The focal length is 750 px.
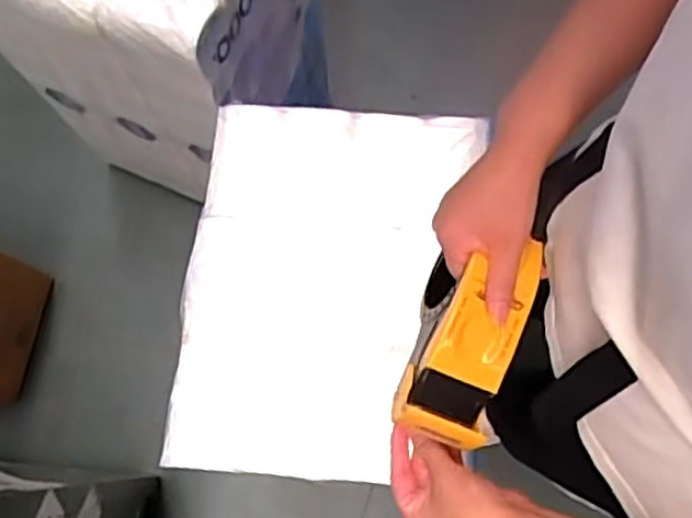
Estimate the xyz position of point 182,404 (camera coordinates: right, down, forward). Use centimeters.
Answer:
(-16.1, 14.4, 74.9)

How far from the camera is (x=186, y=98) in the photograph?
102.0cm

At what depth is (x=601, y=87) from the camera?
50.0 cm

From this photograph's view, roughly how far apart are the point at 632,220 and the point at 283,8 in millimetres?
869

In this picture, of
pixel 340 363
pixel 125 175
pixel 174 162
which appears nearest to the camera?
pixel 340 363

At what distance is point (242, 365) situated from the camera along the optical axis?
76.5cm

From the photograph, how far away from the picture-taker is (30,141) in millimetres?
1807

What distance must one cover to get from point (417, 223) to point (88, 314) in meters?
1.019

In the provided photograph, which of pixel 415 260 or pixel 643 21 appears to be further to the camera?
pixel 415 260

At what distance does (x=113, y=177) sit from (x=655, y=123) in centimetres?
142.5

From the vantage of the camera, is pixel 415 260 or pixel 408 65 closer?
pixel 415 260

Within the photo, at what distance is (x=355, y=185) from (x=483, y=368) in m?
0.331

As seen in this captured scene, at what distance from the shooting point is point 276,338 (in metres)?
0.774

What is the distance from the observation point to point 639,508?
21.15 inches

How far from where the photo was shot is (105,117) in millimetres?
1253

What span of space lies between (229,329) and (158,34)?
350 millimetres

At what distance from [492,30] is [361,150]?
3.057 ft

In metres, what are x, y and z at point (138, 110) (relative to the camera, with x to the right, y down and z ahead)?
(-0.315, -0.227, 1.155)

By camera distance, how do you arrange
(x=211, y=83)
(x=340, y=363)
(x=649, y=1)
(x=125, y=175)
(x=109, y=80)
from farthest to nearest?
(x=125, y=175), (x=109, y=80), (x=211, y=83), (x=340, y=363), (x=649, y=1)

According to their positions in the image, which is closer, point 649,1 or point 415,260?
point 649,1

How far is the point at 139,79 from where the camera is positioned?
103.2cm

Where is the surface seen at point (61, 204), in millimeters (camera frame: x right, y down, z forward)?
(-627, -121, 1682)

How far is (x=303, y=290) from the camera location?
78.5cm
